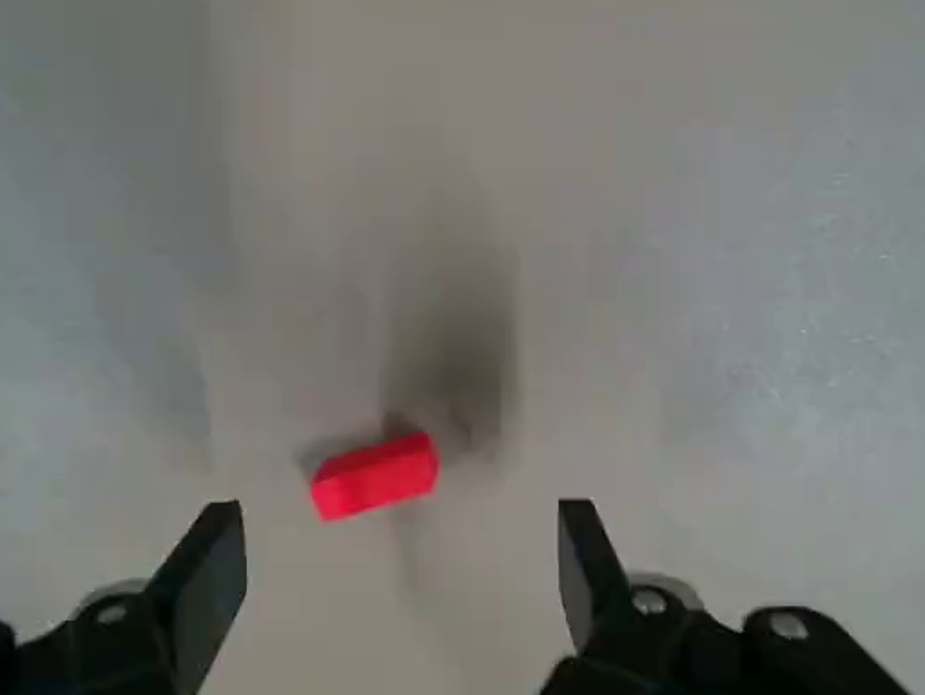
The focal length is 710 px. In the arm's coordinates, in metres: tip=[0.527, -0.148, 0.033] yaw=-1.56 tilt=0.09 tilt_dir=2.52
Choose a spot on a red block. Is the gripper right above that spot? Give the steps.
Red block: pixel (389, 472)
Spot straight below the gripper: (415, 475)
Offset right in the picture ~ -0.007 m
Offset up in the picture ~ 0.001 m
Picture right, in the arm's axes = (cos(yaw), sin(yaw)) = (cos(-1.56), sin(-1.56)) = (0.011, -1.000)
Picture up, in the arm's axes = (-sin(yaw), cos(yaw)) = (1.000, 0.011)
Move = offset right * picture right + offset up * picture up = -0.007 * (0.011, -1.000) + 0.001 * (1.000, 0.011) = (0.001, 0.007) m
Goal = tip + move = (0.527, -0.148) + (0.001, 0.007) = (0.528, -0.141) m
Length of the move = sqrt(0.001**2 + 0.007**2) = 0.007 m
Lined up (within 0.02 m)? 0.007 < 0.02, so yes
